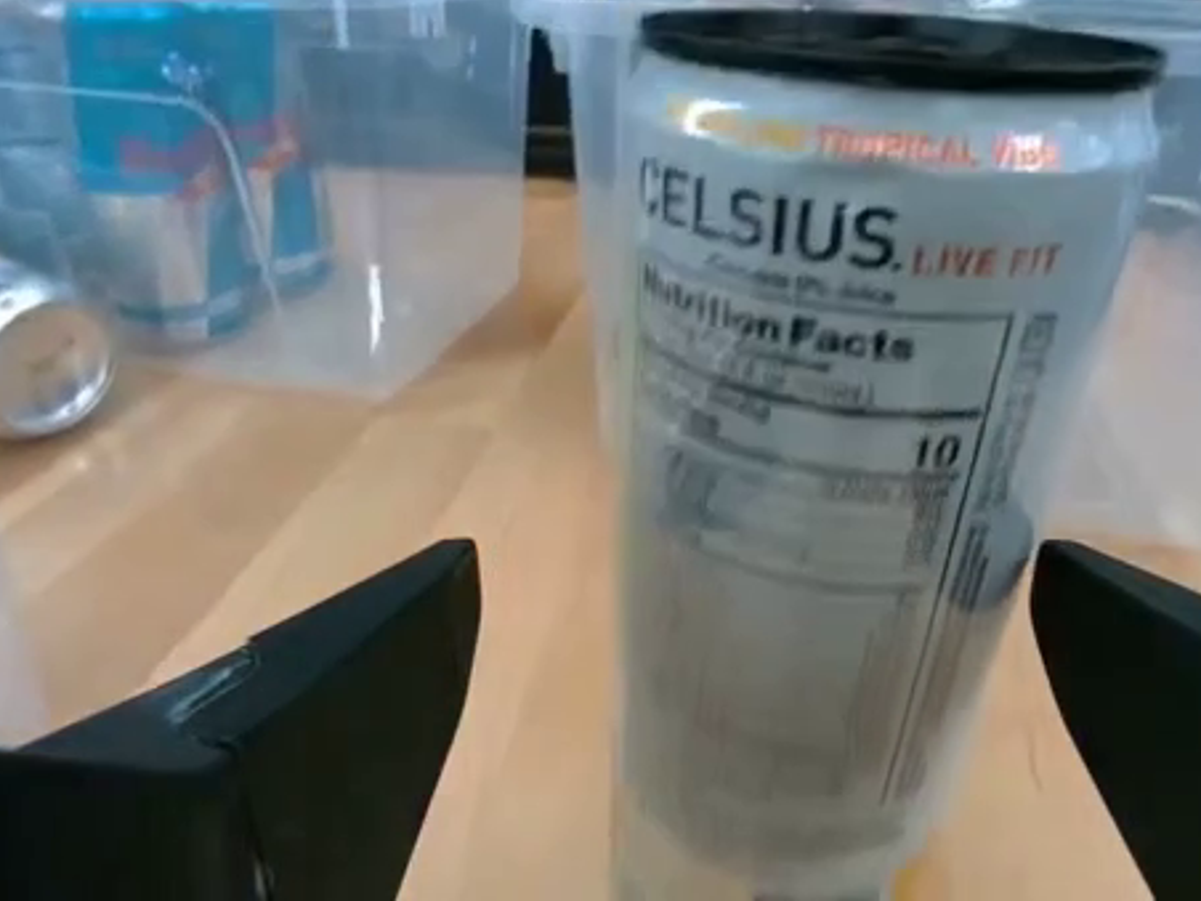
### Give the true size of the soda can at (176, 275) along its longest axis.
12.9 centimetres.

### What is the distance between the soda can at (176, 275) and the silver can at (22, 341), measured point to point?
6.3 centimetres.

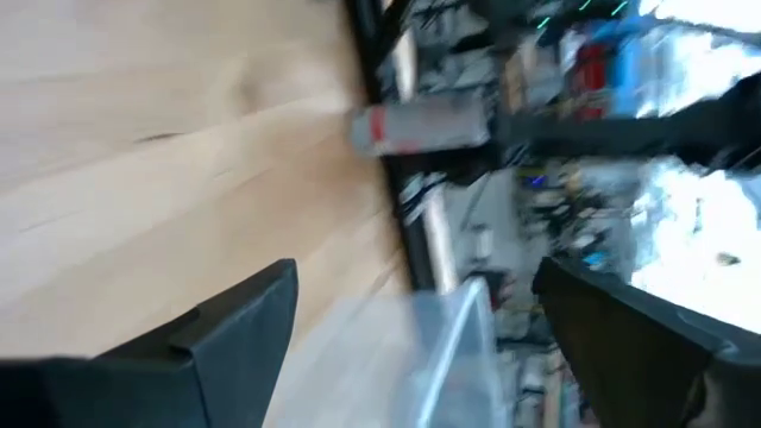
### Give the true size of the silver-grey soda can along its longest axis.
14.5 centimetres.

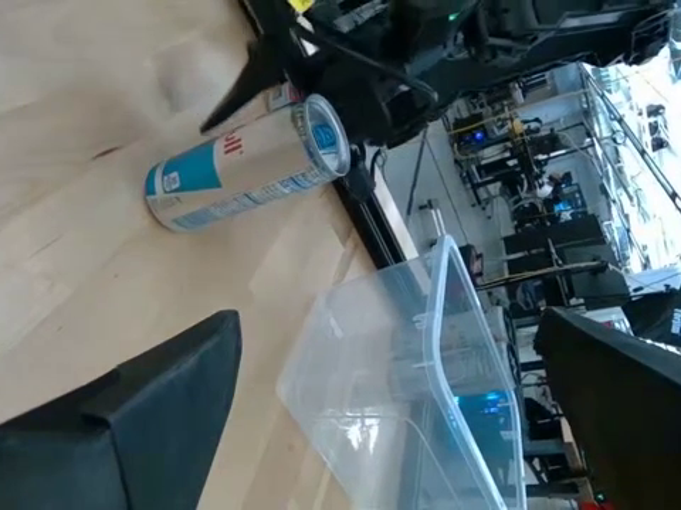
### Give the true size of the can at (281, 155) along its longest axis.
14.2 centimetres.

